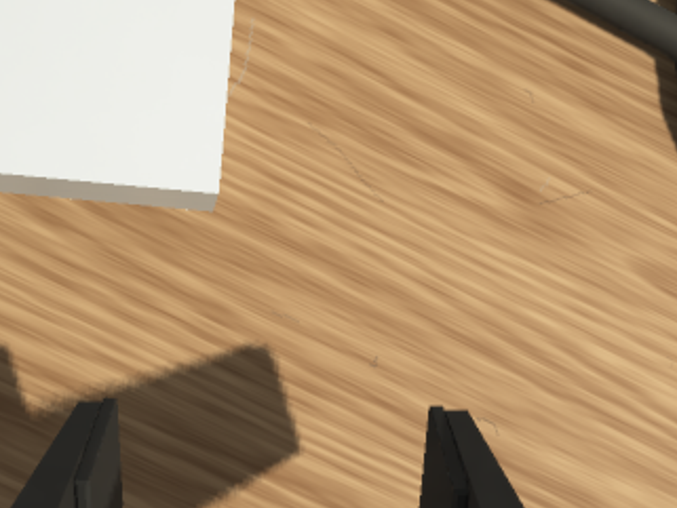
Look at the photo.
The point at (x=15, y=9) or the point at (x=507, y=420), which one's closer?

The point at (x=15, y=9)

Less than 8 cm between the lens and the point at (x=627, y=165)? True or false?

False

What distance separates the point at (x=133, y=420) from the camera, in centimeters?

14.5 cm

how far apart the point at (x=15, y=9) and the point at (x=654, y=43)
Answer in centimeters.

10.8 cm

How far from the camera would you say the point at (x=654, y=43) is, in centimeters?

16.3 cm

Distance from camera to the point at (x=146, y=24): does it exceed 20 cm? True or false?

False

